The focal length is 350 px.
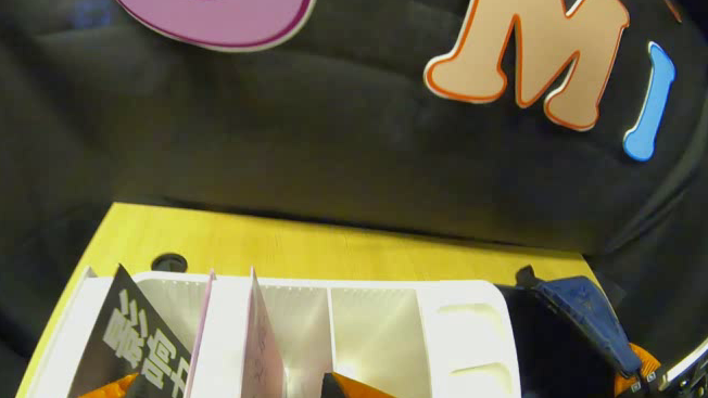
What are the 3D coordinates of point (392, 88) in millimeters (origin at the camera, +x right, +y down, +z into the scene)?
(49, -135, 364)

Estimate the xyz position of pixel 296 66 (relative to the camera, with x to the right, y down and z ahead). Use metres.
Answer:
(-0.048, -0.154, 0.329)

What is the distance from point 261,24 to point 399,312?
1.094 ft

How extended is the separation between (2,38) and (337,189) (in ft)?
1.612

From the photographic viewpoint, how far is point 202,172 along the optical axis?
1.430 ft

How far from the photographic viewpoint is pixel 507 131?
0.427 meters

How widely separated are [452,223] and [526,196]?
0.144 meters

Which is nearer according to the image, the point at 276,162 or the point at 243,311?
the point at 243,311

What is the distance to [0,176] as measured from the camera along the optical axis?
11.09 inches

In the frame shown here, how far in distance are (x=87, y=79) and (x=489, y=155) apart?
1.682 ft

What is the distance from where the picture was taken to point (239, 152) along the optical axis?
16.33 inches

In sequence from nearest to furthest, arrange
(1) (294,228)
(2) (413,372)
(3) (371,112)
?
1. (2) (413,372)
2. (3) (371,112)
3. (1) (294,228)

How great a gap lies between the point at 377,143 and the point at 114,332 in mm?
363

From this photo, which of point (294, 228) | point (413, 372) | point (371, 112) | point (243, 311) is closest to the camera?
point (243, 311)

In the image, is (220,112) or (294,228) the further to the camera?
(294,228)

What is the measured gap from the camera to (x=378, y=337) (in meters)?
0.353

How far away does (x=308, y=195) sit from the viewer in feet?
1.635

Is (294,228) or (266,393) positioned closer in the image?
(266,393)

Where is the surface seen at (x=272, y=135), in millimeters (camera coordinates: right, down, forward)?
(-93, -87, 399)

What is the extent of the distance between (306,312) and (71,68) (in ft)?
1.268

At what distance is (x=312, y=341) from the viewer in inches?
11.40

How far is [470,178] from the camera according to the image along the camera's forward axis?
1.631ft

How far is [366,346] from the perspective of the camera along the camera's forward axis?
1.205 ft
